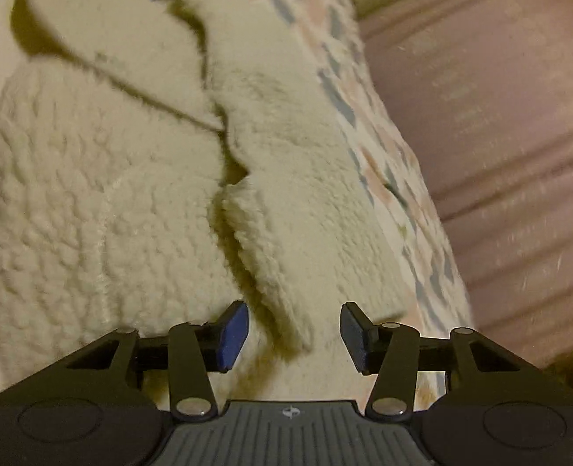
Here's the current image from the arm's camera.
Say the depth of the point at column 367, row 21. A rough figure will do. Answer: 6 feet.
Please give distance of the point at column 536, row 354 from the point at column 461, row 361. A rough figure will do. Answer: 7 feet.
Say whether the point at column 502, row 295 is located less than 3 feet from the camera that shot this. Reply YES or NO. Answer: NO.
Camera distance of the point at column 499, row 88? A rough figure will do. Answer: 5 feet.
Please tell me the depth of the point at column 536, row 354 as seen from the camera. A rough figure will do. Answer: 5 feet.
